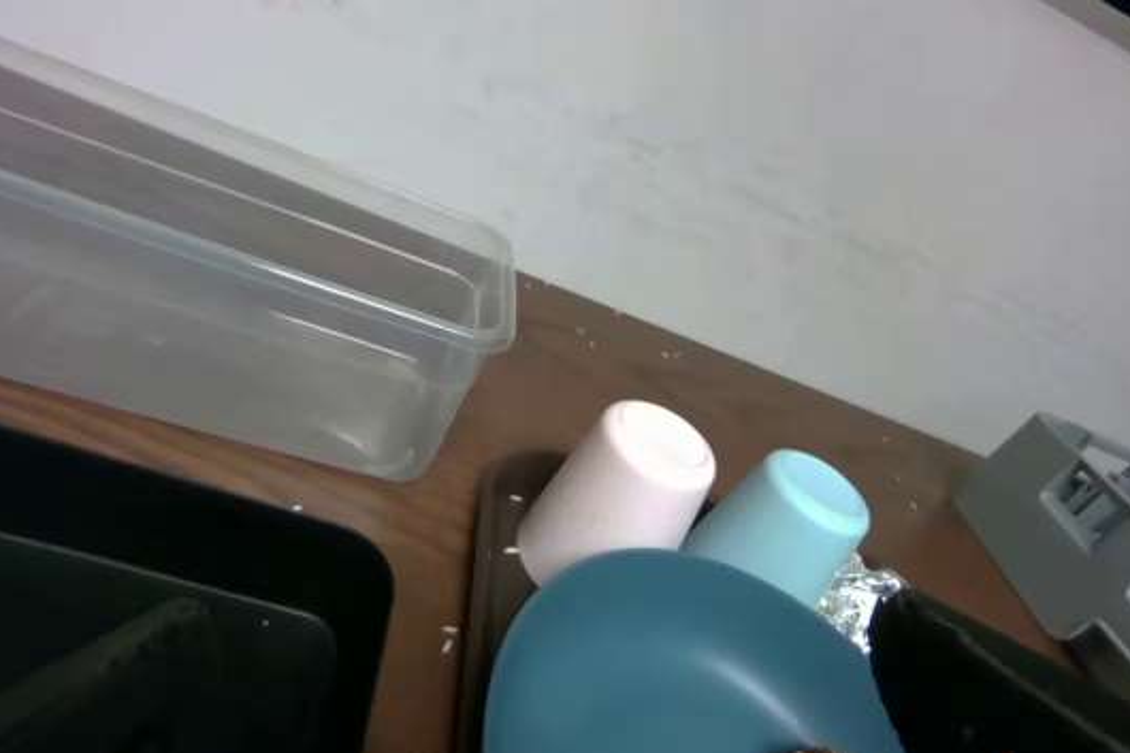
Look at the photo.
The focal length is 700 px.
Edge to edge, how wide is the blue cup, in inches? Just the number. -> 2
Which lies at the greater depth: the blue cup or the brown serving tray located at (514, 481)? -> brown serving tray
What's the straight distance from the brown serving tray located at (514, 481) over to the blue cup located at (785, 530), in inches? Just the number. -> 6
